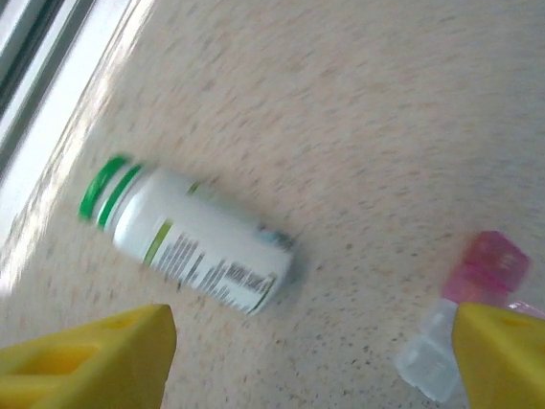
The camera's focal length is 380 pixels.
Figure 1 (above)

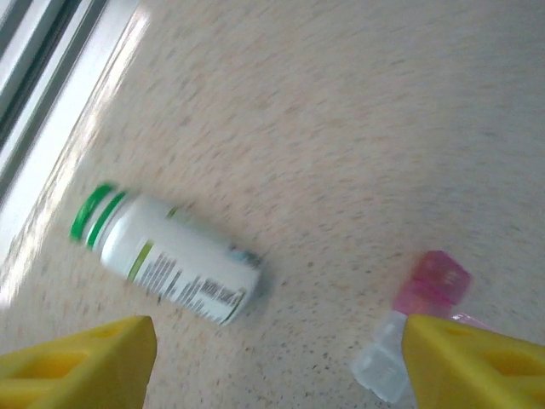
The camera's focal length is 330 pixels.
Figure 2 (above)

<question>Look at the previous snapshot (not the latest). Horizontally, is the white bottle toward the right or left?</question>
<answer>left</answer>
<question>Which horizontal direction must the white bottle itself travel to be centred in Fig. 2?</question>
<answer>right</answer>
